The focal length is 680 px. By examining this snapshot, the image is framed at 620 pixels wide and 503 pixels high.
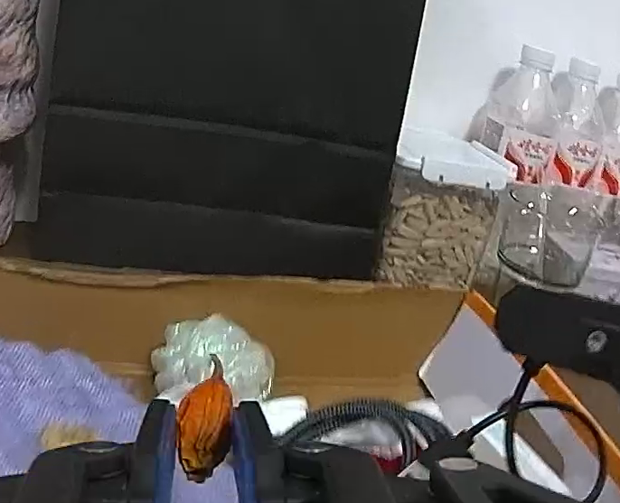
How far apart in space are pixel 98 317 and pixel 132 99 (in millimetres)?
170

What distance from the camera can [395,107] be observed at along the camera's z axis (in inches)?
19.14

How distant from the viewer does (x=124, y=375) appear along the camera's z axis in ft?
1.25

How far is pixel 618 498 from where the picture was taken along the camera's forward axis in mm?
275

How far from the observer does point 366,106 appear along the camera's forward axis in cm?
48.4

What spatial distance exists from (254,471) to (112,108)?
0.40m

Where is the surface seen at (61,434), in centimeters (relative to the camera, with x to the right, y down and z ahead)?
(-9.0, 6.9, 23.1)

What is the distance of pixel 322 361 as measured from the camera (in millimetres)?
419

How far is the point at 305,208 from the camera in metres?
0.51

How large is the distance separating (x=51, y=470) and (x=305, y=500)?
38mm

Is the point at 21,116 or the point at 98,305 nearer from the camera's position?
the point at 98,305

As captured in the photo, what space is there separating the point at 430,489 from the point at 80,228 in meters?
0.43

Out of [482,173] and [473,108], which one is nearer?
[482,173]

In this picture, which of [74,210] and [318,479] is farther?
[74,210]

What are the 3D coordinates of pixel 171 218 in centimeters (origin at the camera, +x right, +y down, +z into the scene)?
(-10.2, -2.5, 49.0)

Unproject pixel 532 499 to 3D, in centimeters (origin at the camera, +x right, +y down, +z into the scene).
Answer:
(3.3, 3.5, 8.8)

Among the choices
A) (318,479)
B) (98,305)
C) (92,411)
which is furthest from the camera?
(98,305)

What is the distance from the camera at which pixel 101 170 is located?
46.6 cm

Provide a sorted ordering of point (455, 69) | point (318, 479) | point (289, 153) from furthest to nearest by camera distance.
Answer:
point (455, 69)
point (289, 153)
point (318, 479)

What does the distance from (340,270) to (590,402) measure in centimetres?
22.4

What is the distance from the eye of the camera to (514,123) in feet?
1.94

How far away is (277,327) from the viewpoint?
1.306ft

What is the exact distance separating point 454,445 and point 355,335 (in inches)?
6.16
